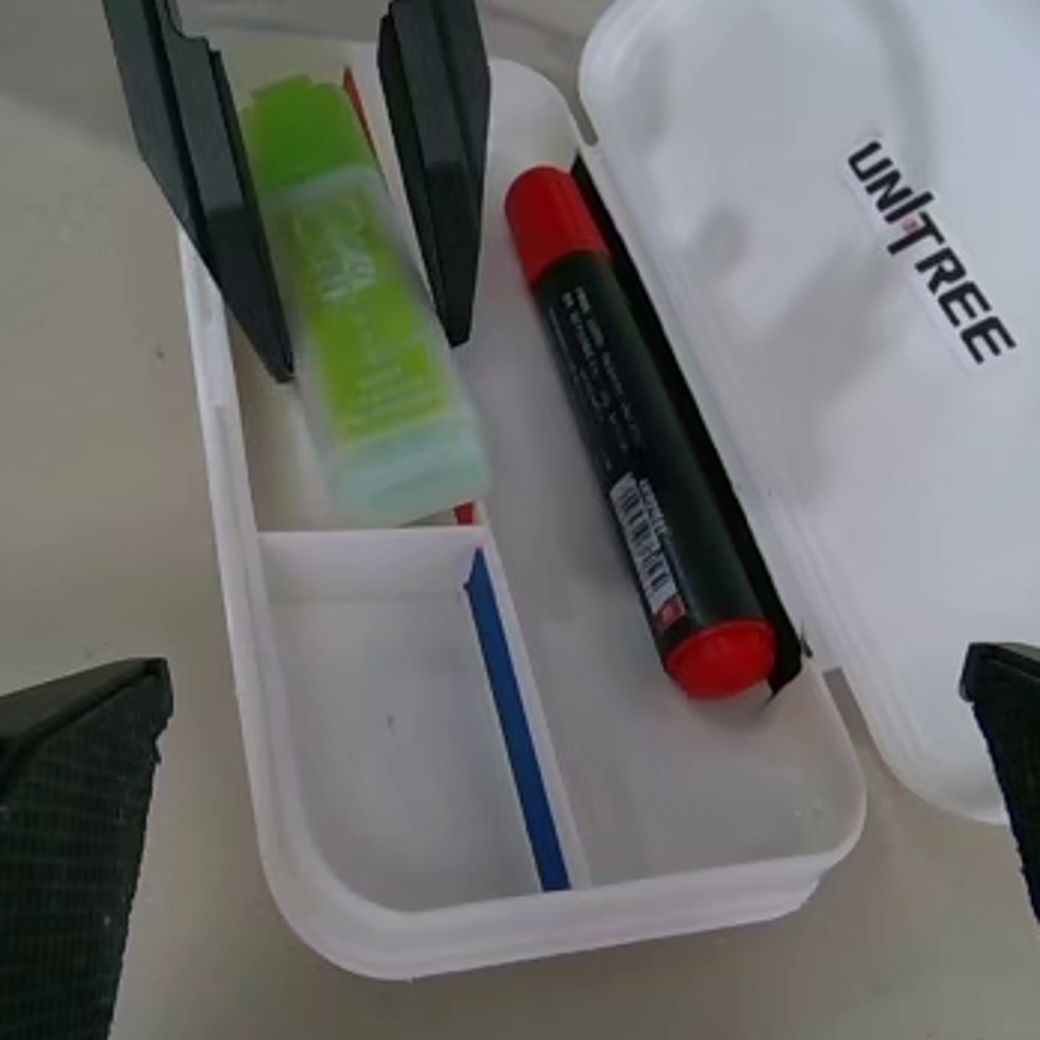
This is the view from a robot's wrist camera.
The lime-green marker at x=392, y=419 is roughly 2.4 centimetres across.
The lime-green marker at x=392, y=419 lies at roughly 19.1 centimetres from the camera.
